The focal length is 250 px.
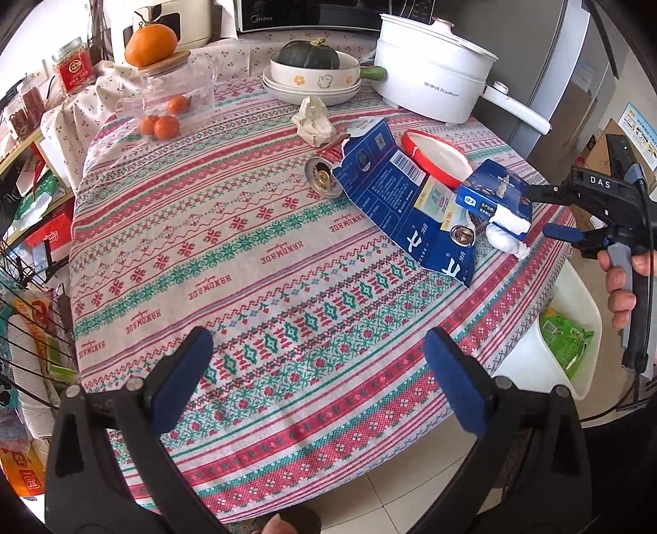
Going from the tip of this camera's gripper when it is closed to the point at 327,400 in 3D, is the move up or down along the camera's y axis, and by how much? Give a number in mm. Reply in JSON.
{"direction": "down", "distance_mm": 68}

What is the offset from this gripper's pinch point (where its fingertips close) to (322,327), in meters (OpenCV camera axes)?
(0.004, 0.019, 0.061)

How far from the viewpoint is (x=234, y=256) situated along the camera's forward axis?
0.217 m

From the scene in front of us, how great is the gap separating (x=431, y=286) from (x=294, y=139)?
0.252 m

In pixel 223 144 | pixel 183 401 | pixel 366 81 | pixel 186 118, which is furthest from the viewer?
pixel 366 81

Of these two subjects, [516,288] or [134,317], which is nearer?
[134,317]

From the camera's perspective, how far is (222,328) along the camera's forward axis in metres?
0.183

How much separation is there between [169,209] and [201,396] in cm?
19.4

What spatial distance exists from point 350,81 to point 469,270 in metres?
0.331

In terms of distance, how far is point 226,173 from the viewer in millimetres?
271

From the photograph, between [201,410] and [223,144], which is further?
[223,144]

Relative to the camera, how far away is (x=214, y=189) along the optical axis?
0.843 feet

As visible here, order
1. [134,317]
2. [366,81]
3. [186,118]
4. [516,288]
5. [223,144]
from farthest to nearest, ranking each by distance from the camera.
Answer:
[366,81]
[186,118]
[223,144]
[516,288]
[134,317]

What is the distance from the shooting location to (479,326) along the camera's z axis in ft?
0.646

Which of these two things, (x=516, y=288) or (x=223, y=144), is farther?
(x=223, y=144)

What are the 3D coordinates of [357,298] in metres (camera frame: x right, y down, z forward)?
(0.032, 0.033, 0.206)

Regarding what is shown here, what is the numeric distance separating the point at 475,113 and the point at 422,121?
1.205ft

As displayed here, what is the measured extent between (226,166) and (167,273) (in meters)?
0.150

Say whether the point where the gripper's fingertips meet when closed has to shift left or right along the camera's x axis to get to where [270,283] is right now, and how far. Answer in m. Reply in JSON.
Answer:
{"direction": "left", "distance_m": 0.039}

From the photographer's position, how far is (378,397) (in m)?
0.165

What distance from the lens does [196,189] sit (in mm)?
257

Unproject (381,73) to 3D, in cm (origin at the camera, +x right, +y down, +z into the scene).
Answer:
(11.2, -32.5, 34.6)

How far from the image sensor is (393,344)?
0.615ft

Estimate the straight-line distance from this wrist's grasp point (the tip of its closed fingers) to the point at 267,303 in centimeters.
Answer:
7.8

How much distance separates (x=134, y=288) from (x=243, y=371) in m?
0.130

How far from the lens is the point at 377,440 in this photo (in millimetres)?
146

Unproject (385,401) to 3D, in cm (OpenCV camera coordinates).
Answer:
(5.1, 10.8, 16.3)
